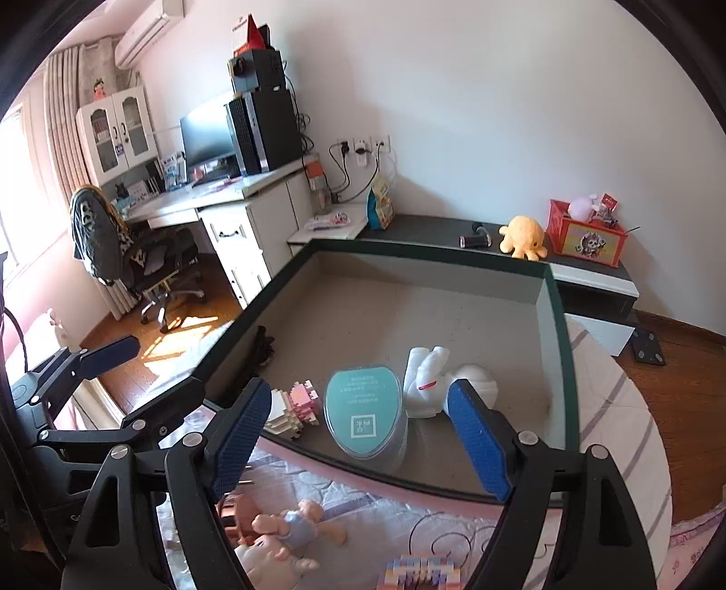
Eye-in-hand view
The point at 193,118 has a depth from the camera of 110.2 cm.
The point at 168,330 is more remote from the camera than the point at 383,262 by 121.1 cm.
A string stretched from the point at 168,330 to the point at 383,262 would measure 176.4 cm.
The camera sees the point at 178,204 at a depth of 104.9 cm.
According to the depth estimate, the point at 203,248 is 212.9 cm from the camera.
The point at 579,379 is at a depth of 19.3 cm.
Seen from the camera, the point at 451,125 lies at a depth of 92.2 cm.
